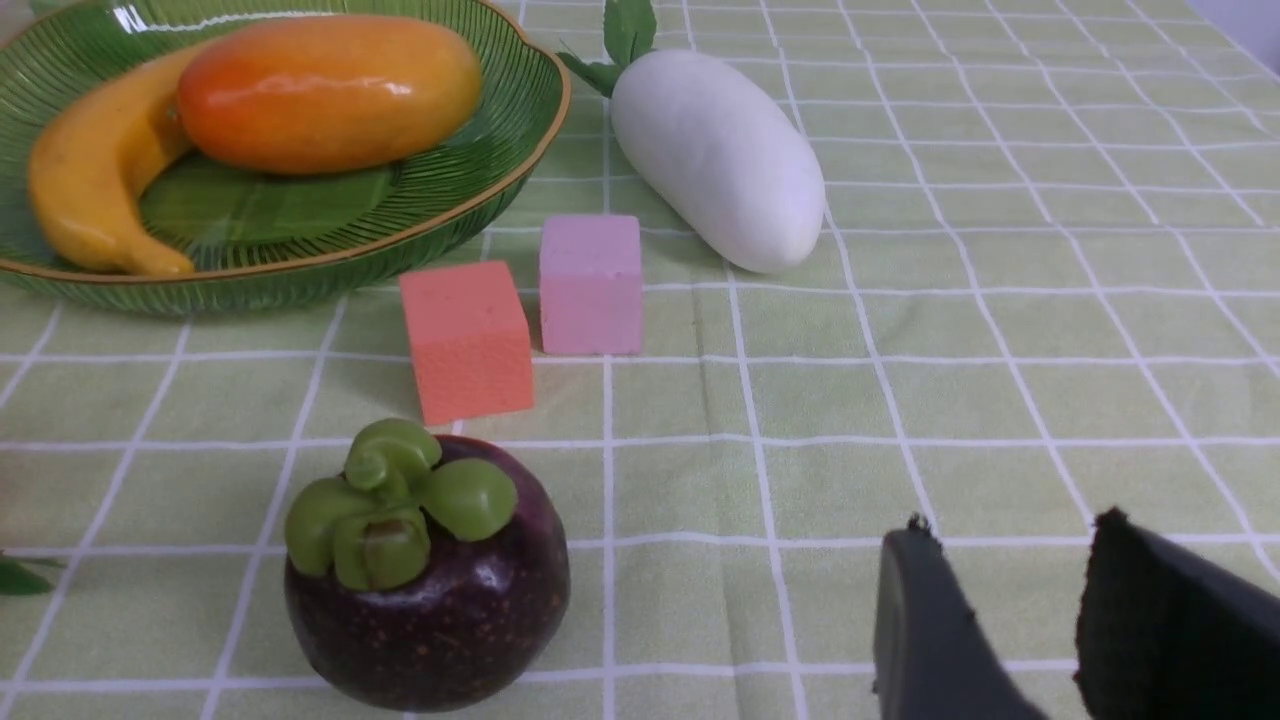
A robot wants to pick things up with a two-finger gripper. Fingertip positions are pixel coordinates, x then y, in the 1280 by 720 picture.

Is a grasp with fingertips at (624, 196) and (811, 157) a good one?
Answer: Yes

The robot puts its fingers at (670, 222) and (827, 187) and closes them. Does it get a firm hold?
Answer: Yes

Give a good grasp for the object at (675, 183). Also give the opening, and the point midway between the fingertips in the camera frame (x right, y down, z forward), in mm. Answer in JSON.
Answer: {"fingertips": [[633, 182], [832, 195]], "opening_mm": 77, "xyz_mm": [28, -73, 351]}

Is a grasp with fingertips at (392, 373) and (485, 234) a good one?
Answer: No

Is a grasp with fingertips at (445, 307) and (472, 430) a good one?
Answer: Yes

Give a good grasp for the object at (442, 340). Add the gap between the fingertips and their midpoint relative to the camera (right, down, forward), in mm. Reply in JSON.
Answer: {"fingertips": [[343, 415], [602, 370]], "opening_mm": 82, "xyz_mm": [-58, 5, 287]}

